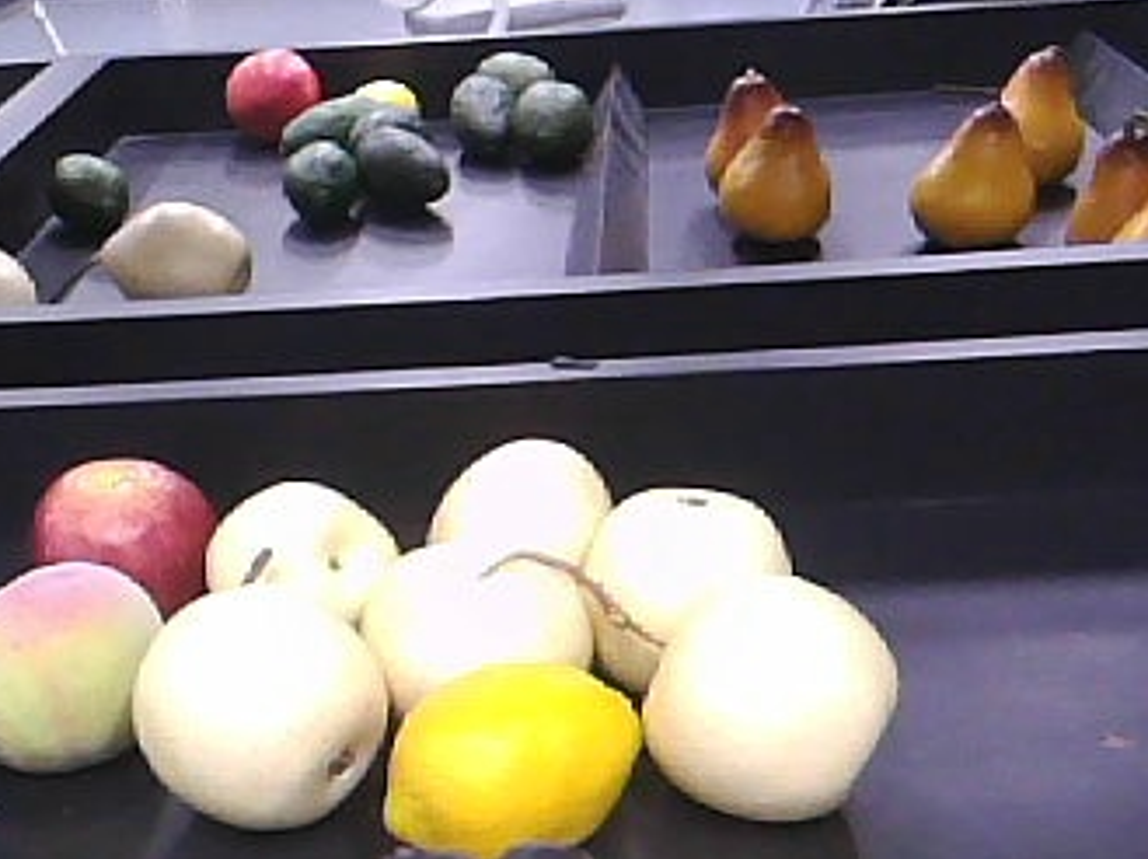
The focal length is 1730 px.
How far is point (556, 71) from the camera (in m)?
1.53
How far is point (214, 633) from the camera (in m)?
0.58
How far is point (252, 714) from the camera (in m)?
0.56
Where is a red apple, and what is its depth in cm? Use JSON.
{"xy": [277, 85], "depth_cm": 146.3}
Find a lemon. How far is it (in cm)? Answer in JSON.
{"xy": [518, 755], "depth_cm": 54.3}
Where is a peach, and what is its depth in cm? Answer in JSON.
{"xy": [50, 644], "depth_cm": 61.9}
